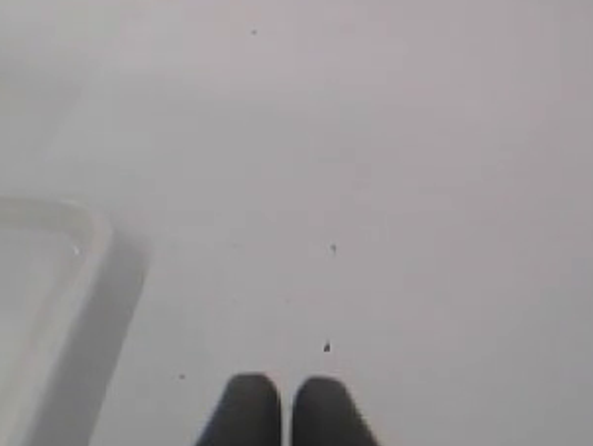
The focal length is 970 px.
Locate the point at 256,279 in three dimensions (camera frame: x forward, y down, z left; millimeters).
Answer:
(382, 23, 16)

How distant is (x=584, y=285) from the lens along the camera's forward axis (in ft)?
1.274

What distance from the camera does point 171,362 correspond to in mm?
344

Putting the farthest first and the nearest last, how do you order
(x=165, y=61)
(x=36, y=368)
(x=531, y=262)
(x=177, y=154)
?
(x=165, y=61) → (x=177, y=154) → (x=531, y=262) → (x=36, y=368)

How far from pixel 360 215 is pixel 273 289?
0.063 meters

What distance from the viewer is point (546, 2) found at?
24.14 inches

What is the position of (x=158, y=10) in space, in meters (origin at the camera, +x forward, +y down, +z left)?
(0.585, -0.129, 0.084)

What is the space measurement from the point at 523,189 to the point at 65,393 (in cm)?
22.6

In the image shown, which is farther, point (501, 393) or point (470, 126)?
point (470, 126)

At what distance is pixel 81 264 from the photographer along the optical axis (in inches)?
14.90

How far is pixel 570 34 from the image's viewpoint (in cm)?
57.7

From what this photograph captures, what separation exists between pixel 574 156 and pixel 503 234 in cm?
7.9

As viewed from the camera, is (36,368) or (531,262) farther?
(531,262)

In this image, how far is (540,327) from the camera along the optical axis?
14.45 inches

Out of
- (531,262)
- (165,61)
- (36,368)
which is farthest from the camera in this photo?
(165,61)

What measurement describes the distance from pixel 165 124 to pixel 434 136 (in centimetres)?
13.3

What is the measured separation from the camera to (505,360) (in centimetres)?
35.2

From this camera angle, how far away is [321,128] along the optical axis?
0.479 metres

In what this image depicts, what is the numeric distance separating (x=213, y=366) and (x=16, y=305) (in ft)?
0.267

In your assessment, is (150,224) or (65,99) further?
(65,99)

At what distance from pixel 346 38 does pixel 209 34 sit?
8.0 cm

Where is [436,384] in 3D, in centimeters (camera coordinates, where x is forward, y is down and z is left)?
(34.1, 5.6, -4.9)

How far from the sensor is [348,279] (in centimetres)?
38.5
